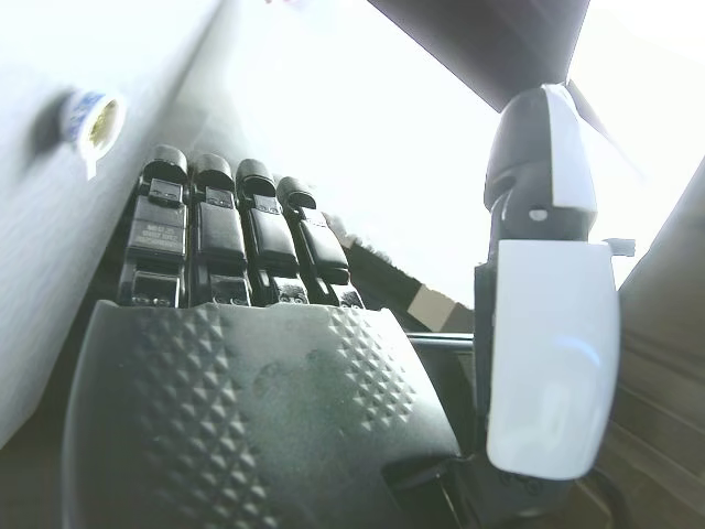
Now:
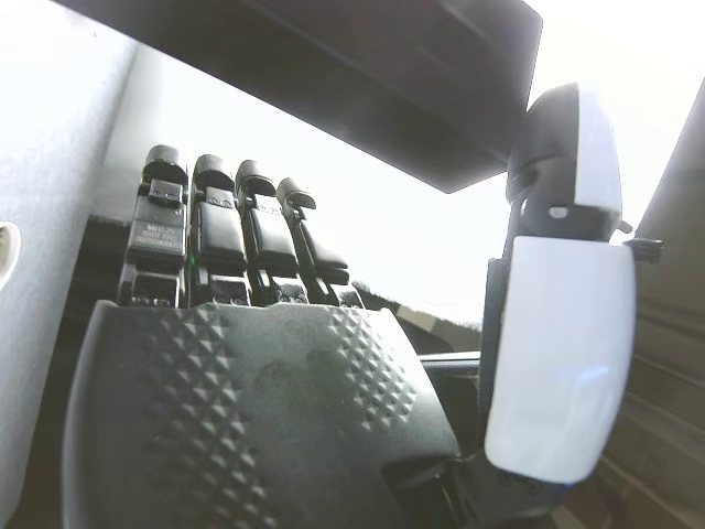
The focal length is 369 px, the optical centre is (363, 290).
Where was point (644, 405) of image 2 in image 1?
[639, 442]
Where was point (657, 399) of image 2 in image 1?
[651, 438]
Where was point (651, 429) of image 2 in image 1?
[643, 467]
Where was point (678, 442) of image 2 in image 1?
[668, 483]
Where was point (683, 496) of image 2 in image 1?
out of view
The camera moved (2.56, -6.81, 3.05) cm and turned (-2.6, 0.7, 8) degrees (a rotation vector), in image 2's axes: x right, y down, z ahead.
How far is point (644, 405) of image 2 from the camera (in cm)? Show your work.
Same point in image 1: (639, 442)
Lens distortion: too large to triangulate
Depth by eye ≈ 131.8 cm
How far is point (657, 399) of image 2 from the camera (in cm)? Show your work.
Same point in image 1: (651, 438)
Lens distortion: too large to triangulate
Depth by eye ≈ 129.2 cm
